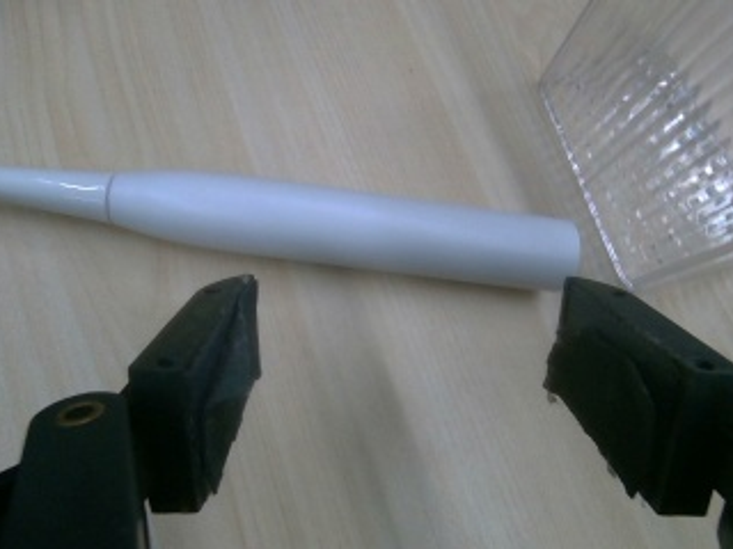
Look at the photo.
In this image, which is closer: the toothbrush at (335,229) or the spot at (152,383)? the spot at (152,383)
Calculate the distance from the toothbrush at (335,229) to the spot at (287,444). Answer in metres. 0.067 m
Let me know the depth of the spot at (582,245). Answer in metres. 0.192 m
